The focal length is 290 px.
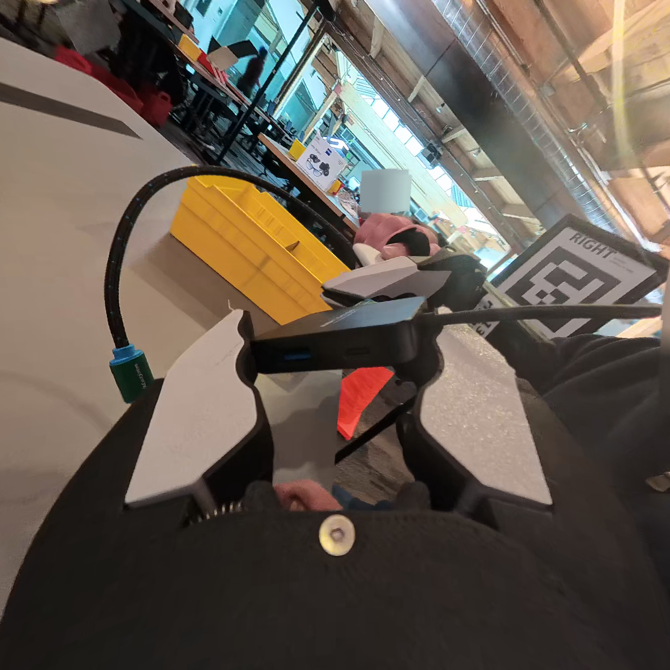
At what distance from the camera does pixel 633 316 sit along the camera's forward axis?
99mm

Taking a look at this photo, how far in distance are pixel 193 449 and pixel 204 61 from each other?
4.03 m

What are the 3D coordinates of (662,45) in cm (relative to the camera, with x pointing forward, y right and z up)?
(238.5, 273.6, 241.0)

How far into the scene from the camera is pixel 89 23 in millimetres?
2399

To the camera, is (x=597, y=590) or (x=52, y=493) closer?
(x=597, y=590)

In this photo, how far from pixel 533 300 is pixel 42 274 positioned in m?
0.83

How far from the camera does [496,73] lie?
2.99m

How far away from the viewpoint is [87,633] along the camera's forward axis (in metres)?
0.04

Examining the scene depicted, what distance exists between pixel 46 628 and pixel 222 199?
1.387 ft

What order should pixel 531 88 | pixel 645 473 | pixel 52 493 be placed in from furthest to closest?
pixel 531 88 > pixel 645 473 > pixel 52 493

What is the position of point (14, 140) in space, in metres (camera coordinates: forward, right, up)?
(0.335, -0.363, 0.220)

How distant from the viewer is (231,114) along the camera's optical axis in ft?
12.73

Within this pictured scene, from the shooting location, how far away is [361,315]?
11.6cm

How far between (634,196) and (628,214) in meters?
0.24

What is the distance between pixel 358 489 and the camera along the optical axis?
4.530ft

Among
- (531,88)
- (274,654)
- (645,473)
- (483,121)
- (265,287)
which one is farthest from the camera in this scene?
(483,121)

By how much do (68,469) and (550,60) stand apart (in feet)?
15.96

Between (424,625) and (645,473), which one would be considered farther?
(645,473)

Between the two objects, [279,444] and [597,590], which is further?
[279,444]

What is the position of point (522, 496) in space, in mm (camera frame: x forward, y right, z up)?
(58, 37, -32)

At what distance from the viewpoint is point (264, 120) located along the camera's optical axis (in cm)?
480.1

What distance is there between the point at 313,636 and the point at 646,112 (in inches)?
185.97

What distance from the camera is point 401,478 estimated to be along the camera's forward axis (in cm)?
170.8
